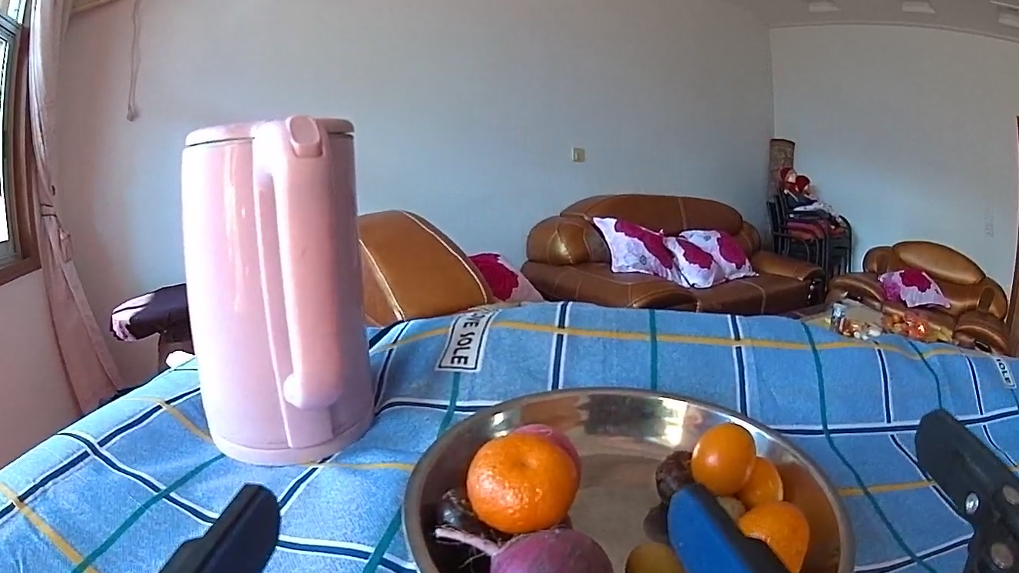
Q1. Does the mandarin seen at (x=522, y=482) have to move farther from or closer to the camera to get to the white label seen at (x=462, y=354)?
A1. Farther.

Q2. For a robot that picked up the white label seen at (x=462, y=354), which way would it carry it to reach the bowl seen at (x=624, y=431), left or right in the frame?
A2. Right.

Q3. Compared with 3 centimeters, is the mandarin seen at (x=522, y=482) narrower? Yes or no?
A3. No.

